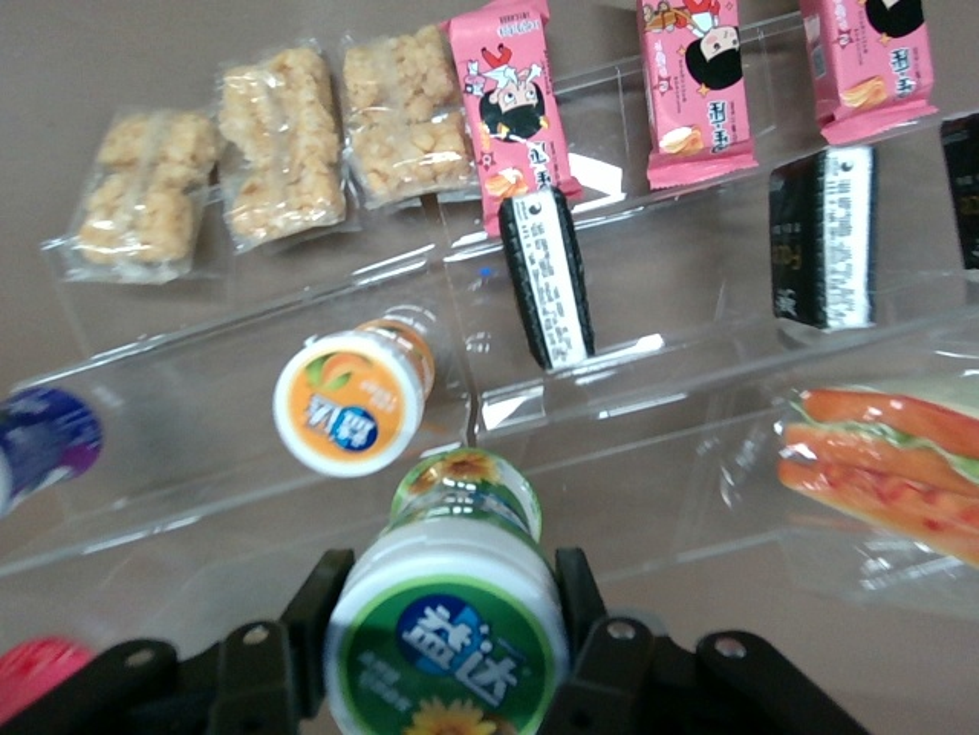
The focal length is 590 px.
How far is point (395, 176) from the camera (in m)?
0.32
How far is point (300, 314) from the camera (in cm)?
38.4
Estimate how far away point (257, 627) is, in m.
0.11
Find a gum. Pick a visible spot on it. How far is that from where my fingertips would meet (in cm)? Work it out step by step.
Where the fingertips would meet: pixel (459, 571), depth ≈ 15.5 cm
Gum: pixel (448, 628), depth ≈ 12.1 cm
Forward = object depth - fingertip depth = 12.1 - 15.5 = -3.4 cm
Right of the fingertips ≈ 0.0 cm
Down from the fingertips ≈ 0.0 cm
Distance = √(forward² + right² + down²) = √((-3.4)² + 0.0² + 0.0²) = 3.4 cm
